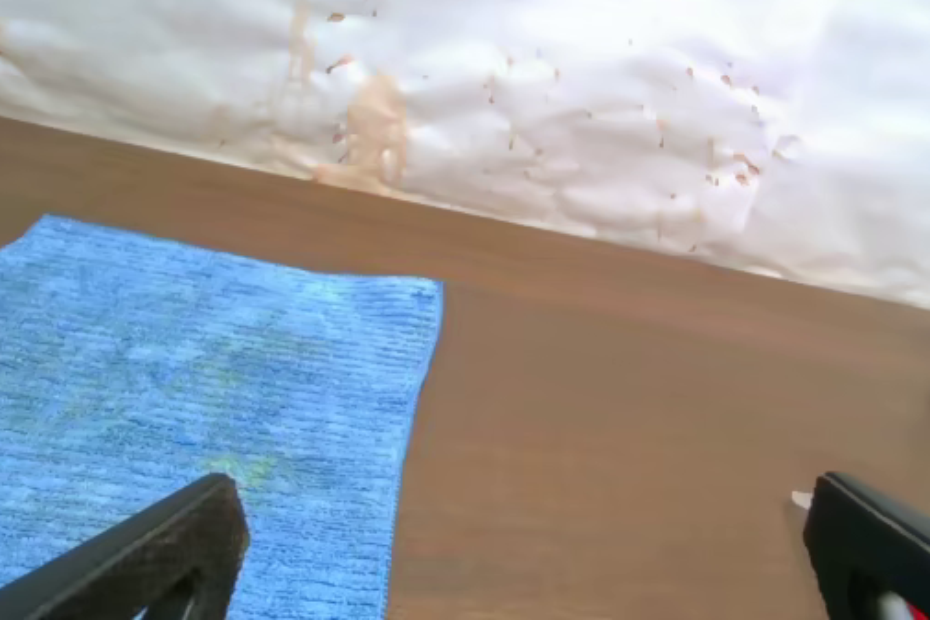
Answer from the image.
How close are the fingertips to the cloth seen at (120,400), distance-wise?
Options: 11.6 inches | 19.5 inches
11.6 inches
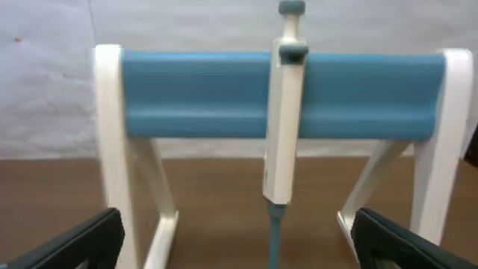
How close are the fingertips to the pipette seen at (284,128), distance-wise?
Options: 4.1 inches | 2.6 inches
4.1 inches
